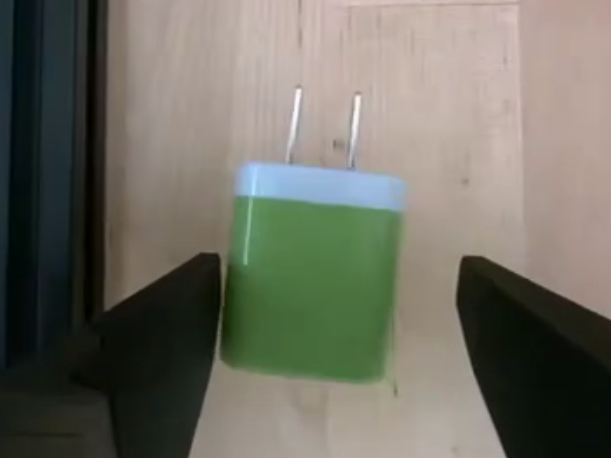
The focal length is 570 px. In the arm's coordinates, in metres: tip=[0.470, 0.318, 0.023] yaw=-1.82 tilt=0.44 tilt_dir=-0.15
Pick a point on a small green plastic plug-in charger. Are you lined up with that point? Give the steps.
Small green plastic plug-in charger: pixel (312, 274)
Spot straight below the gripper: (337, 278)
Offset right in the image ≈ -0.005 m
Offset up in the image ≈ 0.002 m
Image right, in the arm's axes = (cos(yaw), sin(yaw)) = (cos(-1.82), sin(-1.82)) = (-0.247, -0.969)
Image up, in the arm's axes = (-sin(yaw), cos(yaw)) = (0.969, -0.247)
Move = offset right * image right + offset up * image up = -0.005 * (-0.247, -0.969) + 0.002 * (0.969, -0.247) = (0.003, 0.004) m
New position = tip + move = (0.470, 0.318) + (0.003, 0.004) = (0.473, 0.322) m
Length of the move = sqrt(0.003^2 + 0.004^2) = 0.005 m
Lined up (within 0.02 m)? 0.005 < 0.02, so yes
